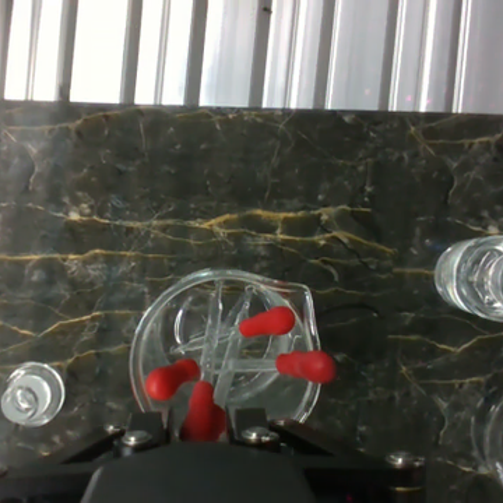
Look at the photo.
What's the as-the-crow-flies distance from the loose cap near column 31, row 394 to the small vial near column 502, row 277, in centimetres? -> 26.9
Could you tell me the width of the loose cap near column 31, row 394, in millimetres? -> 34
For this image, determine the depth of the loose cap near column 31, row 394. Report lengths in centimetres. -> 37.7
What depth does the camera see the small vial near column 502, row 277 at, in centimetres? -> 31.3
